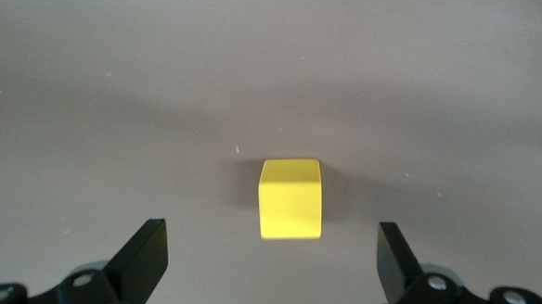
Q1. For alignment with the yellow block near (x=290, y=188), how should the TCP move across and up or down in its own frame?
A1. The gripper should go 0.5 centimeters to the right and 2.1 centimeters down.

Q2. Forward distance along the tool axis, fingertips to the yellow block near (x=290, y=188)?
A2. Roughly 11.0 centimeters ahead of the tips.

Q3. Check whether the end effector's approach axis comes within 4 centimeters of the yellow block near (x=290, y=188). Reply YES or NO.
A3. YES

